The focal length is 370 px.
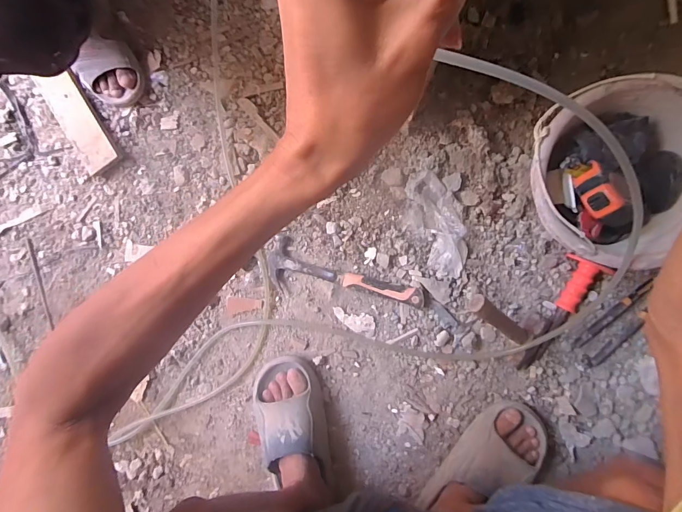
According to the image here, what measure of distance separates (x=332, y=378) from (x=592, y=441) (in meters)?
0.49

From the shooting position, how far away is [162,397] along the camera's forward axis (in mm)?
732

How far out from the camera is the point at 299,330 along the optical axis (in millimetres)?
706

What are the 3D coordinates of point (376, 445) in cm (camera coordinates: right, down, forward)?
(6.7, 35.9, 69.4)

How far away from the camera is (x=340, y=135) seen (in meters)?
0.17

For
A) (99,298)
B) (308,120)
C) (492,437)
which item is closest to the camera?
(308,120)

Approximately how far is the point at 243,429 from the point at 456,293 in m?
0.48

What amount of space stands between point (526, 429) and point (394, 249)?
38.8cm

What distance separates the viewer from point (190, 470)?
72.4 cm

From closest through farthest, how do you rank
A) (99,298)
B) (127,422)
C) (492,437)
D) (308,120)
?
1. (308,120)
2. (99,298)
3. (492,437)
4. (127,422)

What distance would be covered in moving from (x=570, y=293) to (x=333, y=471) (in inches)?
21.53

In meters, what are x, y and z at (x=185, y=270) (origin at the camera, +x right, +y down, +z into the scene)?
(-0.096, 0.009, 0.226)

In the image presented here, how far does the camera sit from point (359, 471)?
695 mm

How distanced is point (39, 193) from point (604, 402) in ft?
3.86

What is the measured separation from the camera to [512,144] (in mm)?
657

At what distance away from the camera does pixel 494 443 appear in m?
0.62

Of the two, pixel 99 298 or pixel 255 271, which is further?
pixel 255 271

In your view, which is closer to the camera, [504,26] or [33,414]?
[33,414]

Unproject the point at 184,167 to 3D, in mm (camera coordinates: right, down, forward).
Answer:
(-316, -179, 741)

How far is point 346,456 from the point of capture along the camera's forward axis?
0.70 m

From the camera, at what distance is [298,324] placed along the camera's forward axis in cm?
70.7

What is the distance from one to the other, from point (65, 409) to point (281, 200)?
210mm
